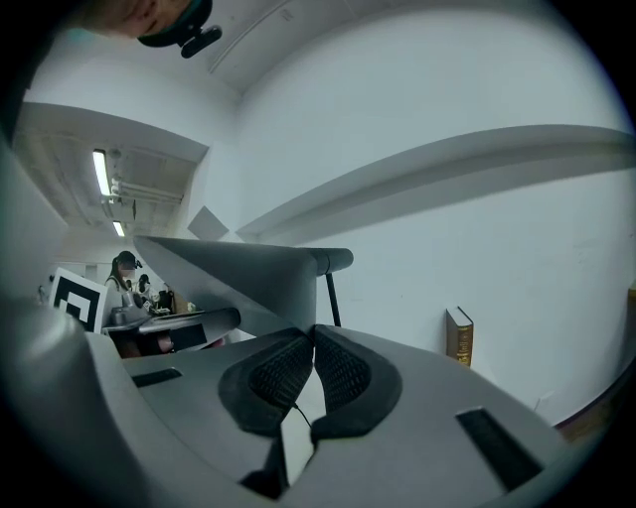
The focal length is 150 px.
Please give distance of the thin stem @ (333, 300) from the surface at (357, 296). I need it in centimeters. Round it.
37 cm
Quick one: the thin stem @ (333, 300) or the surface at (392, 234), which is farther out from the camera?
the surface at (392, 234)
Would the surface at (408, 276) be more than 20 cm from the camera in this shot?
yes
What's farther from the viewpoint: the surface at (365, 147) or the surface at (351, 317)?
the surface at (351, 317)
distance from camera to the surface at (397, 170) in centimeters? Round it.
45 cm
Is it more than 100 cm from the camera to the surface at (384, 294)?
no
